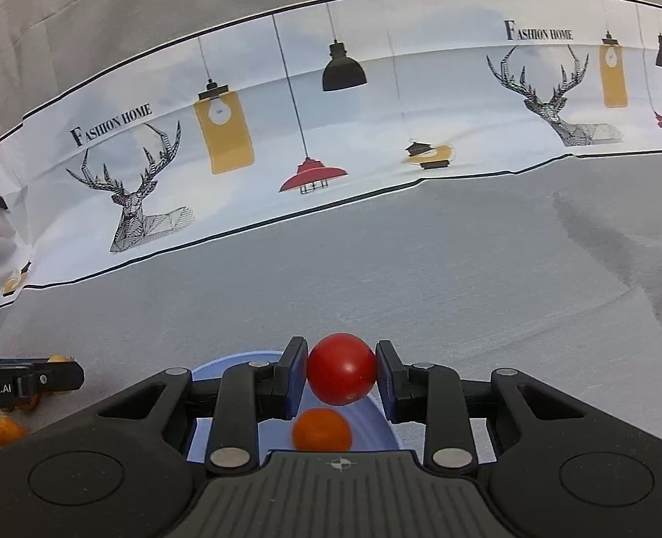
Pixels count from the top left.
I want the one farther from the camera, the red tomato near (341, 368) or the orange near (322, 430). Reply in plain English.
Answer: When the red tomato near (341, 368) and the orange near (322, 430) are compared by camera distance, the farther is the orange.
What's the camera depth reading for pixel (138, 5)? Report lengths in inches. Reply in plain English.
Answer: Pixel (138, 5) lies at roughly 13.5 inches from the camera.
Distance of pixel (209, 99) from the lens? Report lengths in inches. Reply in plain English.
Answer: The estimated depth of pixel (209, 99) from the camera is 17.1 inches.
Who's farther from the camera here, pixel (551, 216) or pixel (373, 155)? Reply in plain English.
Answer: Given pixel (551, 216) and pixel (373, 155), the farther one from the lens is pixel (373, 155).
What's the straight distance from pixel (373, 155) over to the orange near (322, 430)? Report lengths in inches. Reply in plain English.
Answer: Pixel (373, 155) and the orange near (322, 430) sit about 13.1 inches from each other.
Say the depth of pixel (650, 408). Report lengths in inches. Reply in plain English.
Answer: From the lens, pixel (650, 408) is about 7.2 inches away.
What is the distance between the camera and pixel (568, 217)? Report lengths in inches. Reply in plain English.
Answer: The camera sees pixel (568, 217) at a depth of 12.5 inches.
